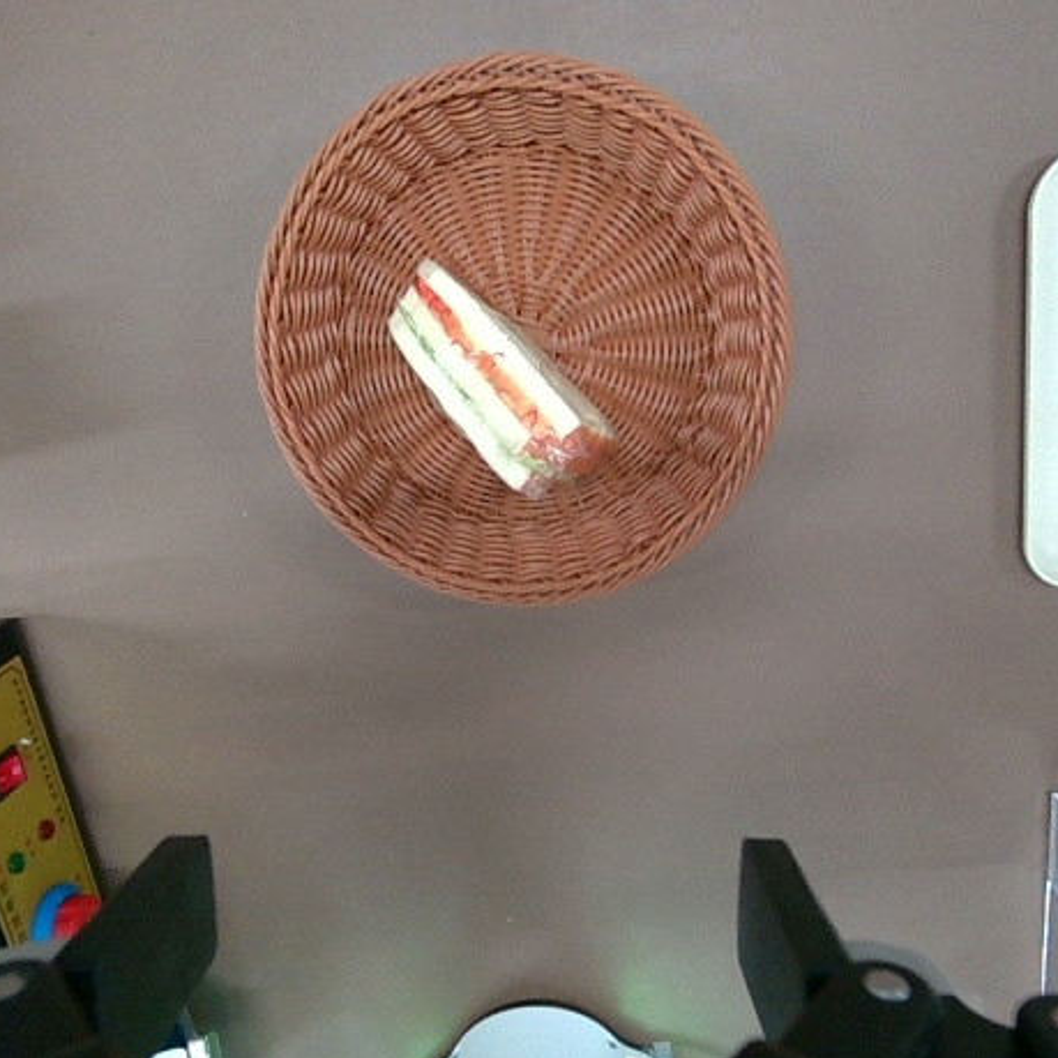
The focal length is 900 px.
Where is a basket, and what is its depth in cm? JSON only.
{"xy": [561, 185], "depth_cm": 50.3}
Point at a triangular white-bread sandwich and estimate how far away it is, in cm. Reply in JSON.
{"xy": [531, 425], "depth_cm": 43.7}
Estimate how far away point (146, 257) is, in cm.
52.9
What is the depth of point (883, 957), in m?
0.67
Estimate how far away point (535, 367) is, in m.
0.45
